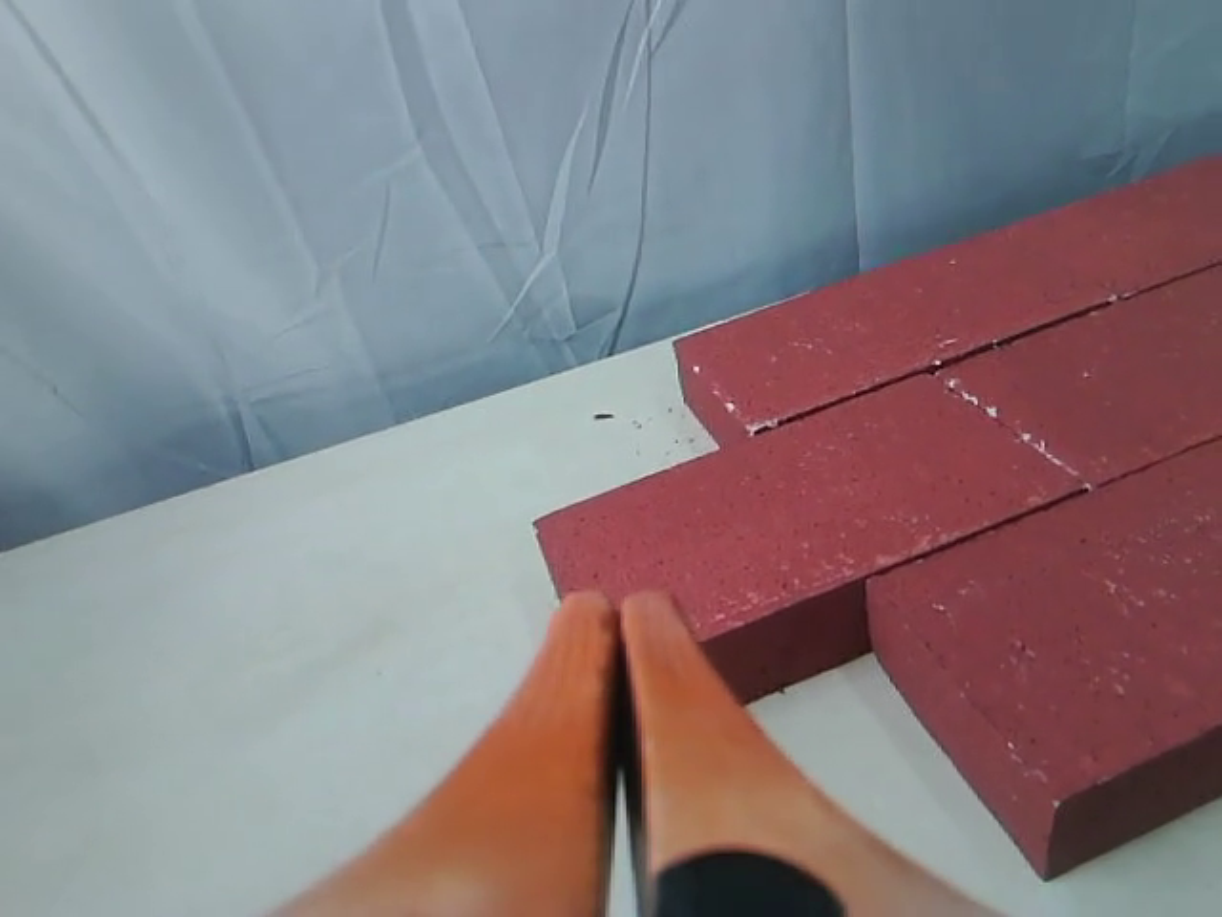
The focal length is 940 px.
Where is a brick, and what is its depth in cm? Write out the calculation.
Location: (1054, 644)
Endpoints: (1034, 514), (1159, 824)
Apparent size = √((1159 - 1034)² + (824 - 514)²) = 334 px
Physical size ≈ 12.9 cm
Depth = focal length × physical size / apparent size = 940 × 12.9 / 334 = 36.3 cm
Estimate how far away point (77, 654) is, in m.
0.552
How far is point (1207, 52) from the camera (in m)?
0.791
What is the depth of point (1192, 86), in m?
0.804
